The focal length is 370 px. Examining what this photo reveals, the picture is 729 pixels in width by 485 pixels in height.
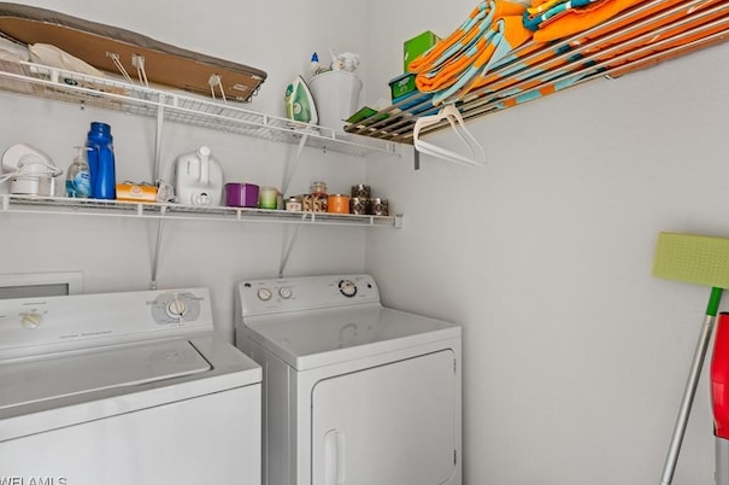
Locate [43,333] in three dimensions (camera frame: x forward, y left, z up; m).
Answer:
(1.29, 1.10, -0.31)

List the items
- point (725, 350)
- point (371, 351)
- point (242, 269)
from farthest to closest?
point (242, 269) → point (371, 351) → point (725, 350)

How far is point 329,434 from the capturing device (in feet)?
4.18

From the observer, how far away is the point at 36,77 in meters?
1.26

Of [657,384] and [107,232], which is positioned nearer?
[657,384]

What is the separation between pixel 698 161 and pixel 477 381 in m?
1.16

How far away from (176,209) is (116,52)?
0.62 metres

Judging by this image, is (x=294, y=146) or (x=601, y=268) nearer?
(x=601, y=268)

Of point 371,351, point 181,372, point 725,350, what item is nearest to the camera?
point 725,350

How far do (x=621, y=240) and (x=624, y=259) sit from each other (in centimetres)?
6

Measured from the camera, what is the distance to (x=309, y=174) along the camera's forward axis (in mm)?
2148

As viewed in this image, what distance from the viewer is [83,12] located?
1.57 metres

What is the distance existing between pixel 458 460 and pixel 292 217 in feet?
4.50

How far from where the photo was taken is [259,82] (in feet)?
5.40

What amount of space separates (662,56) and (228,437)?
5.61 feet

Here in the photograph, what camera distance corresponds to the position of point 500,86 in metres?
1.32

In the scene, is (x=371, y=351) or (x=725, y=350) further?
(x=371, y=351)

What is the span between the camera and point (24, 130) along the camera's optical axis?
144 cm

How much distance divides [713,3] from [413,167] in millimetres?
1295

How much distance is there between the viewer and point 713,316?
0.99 m

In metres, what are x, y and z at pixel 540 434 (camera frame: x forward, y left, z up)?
(1.45, -0.69, -0.75)

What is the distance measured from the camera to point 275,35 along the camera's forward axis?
206cm

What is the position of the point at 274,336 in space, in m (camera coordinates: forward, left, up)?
(1.47, 0.35, -0.37)
